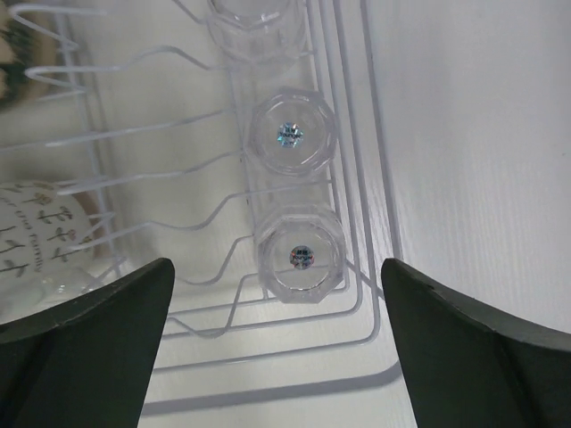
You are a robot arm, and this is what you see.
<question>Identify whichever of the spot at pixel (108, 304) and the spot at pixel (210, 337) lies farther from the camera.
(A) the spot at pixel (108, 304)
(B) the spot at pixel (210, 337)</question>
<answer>B</answer>
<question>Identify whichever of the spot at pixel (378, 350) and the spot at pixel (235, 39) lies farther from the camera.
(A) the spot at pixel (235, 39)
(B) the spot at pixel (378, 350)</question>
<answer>B</answer>
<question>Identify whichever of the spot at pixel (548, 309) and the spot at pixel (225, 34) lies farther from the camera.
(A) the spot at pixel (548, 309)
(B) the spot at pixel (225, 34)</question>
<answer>A</answer>
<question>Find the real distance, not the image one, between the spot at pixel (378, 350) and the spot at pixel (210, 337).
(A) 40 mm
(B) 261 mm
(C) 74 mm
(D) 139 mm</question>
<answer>D</answer>
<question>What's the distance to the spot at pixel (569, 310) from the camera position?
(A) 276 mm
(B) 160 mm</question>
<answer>A</answer>
